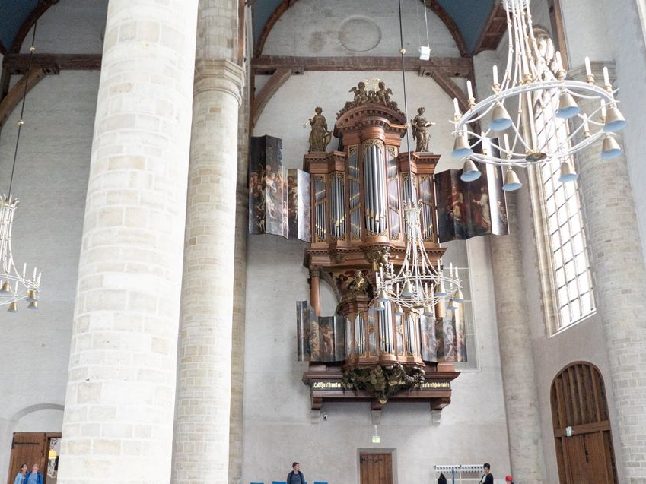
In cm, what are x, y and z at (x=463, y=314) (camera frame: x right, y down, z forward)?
(311, 161, 1542)

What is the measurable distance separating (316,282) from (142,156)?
11.1 meters

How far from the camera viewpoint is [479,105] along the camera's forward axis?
23.2 feet

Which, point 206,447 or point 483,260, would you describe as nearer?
point 206,447

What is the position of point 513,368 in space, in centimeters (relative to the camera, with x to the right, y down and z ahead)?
(445, 297, 1624)

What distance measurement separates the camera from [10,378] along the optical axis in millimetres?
16118

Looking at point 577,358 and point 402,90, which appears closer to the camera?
point 577,358

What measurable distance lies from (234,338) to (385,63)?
868cm

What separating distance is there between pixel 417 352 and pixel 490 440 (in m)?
3.25

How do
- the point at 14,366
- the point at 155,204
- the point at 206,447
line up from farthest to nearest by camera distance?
1. the point at 14,366
2. the point at 206,447
3. the point at 155,204

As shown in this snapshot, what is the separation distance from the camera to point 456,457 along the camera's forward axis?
1600 centimetres

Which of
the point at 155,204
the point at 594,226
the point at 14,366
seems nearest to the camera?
the point at 155,204

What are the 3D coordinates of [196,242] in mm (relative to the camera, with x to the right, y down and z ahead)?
(-1896, 0, 10334)

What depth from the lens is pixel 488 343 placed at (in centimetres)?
1690

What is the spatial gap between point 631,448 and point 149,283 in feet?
29.3

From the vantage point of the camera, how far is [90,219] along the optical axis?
5.38 m

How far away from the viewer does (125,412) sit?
4862 millimetres

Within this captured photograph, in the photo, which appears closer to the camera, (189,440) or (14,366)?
(189,440)

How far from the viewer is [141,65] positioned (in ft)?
18.9

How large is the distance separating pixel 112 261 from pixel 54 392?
12352mm

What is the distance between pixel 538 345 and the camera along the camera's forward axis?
631 inches

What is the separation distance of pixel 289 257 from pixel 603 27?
8.66 m

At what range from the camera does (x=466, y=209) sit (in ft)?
53.7
